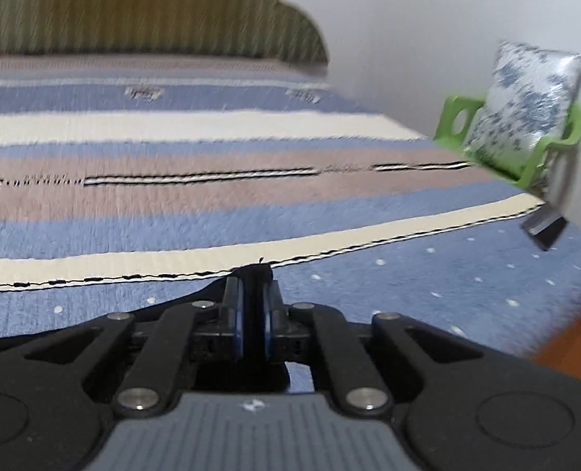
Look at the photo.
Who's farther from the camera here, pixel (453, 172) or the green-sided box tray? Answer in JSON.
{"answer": null}
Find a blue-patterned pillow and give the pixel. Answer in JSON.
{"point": [528, 106]}
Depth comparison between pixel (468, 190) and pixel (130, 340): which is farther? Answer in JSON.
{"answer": "pixel (468, 190)"}
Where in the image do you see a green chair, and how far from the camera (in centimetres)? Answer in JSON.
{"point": [533, 165], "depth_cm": 107}
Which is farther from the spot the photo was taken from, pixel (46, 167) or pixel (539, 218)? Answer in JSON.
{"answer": "pixel (539, 218)"}
